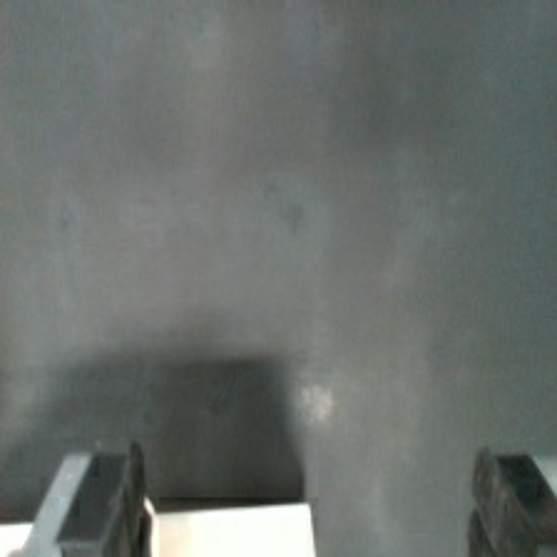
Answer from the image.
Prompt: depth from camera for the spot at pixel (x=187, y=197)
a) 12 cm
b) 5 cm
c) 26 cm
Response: a)

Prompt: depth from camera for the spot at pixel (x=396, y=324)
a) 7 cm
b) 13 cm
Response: b)

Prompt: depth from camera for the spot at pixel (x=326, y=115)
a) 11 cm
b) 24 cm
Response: a)

